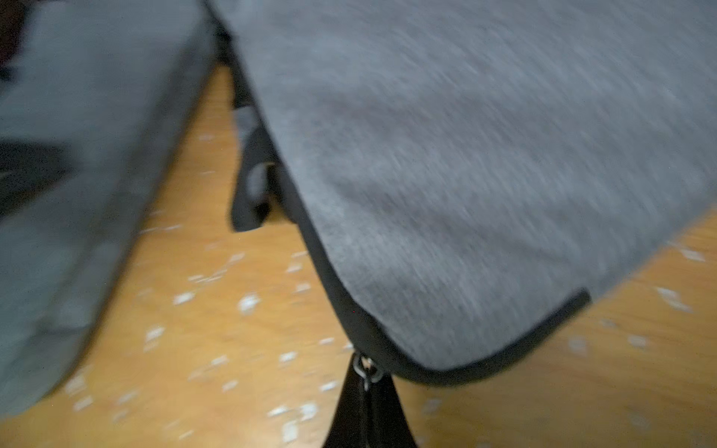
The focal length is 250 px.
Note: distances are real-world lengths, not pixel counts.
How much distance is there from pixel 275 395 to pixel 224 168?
0.157 meters

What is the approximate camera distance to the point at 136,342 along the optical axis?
163mm

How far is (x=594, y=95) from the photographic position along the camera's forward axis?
10.3 centimetres

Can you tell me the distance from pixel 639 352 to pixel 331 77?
17.9cm

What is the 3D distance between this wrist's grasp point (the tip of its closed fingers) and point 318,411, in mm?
51

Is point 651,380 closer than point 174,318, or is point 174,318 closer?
point 651,380

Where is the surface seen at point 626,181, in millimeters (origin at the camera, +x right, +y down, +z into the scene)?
(103, -15, 95)

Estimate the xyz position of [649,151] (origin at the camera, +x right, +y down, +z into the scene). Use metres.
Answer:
(0.112, -0.025, 0.096)

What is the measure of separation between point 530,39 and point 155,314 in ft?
0.846

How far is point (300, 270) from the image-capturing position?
15.6 centimetres

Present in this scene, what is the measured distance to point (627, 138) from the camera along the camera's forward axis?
0.098 m

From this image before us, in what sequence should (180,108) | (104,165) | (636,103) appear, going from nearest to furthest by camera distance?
(636,103) → (104,165) → (180,108)

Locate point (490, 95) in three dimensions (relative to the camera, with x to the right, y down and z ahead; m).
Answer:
(0.056, -0.051, 0.106)

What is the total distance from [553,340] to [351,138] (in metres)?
0.125

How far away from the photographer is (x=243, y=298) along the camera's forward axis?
0.515 feet

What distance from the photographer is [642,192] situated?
0.094 m

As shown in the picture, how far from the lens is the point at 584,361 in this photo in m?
0.109

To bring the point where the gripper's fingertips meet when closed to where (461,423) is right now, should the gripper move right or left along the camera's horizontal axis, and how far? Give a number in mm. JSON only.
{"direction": "right", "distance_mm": 45}

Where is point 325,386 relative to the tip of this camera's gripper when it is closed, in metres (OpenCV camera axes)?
(-0.017, 0.027, 0.033)

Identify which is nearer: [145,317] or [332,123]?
[332,123]

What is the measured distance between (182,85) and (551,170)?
0.274 m

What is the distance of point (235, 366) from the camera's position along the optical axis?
143 millimetres

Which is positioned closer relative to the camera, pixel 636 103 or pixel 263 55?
pixel 636 103

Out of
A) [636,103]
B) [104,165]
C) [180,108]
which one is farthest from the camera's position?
[180,108]

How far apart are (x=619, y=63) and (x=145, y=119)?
29.1cm

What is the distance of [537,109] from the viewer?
10.3 centimetres

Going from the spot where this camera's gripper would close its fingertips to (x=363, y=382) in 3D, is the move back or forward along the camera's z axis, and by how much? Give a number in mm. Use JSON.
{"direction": "back", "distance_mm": 18}
